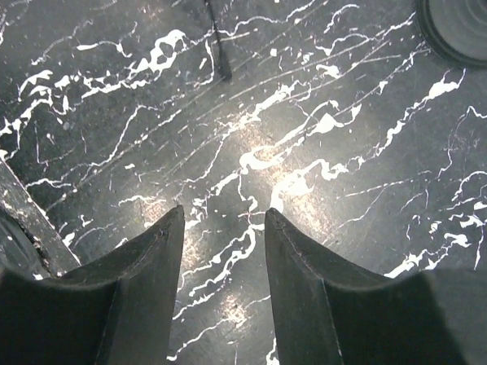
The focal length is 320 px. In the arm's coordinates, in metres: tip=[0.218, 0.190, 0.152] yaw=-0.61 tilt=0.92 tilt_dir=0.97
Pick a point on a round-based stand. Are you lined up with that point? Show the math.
Round-based stand: pixel (451, 2)
Spot straight below the gripper: (227, 203)
Offset right in the image ≈ 0.193 m
Offset up in the image ≈ 0.175 m
Image right, in the arm's axes = (cos(yaw), sin(yaw)) = (cos(-0.61), sin(-0.61)) = (0.820, -0.573)
Image up, in the arm's axes = (-sin(yaw), cos(yaw)) = (0.573, 0.820)
Move = offset right · image right + offset up · image up = 0.193 · (0.820, -0.573) + 0.175 · (0.573, 0.820) = (0.259, 0.033) m
Goal = tip + move = (0.218, 0.190) + (0.259, 0.033) = (0.477, 0.223) m
Distance to move = √(0.259² + 0.033²) = 0.261 m
Lined up (within 0.02 m)? 0.261 ≥ 0.02, so no
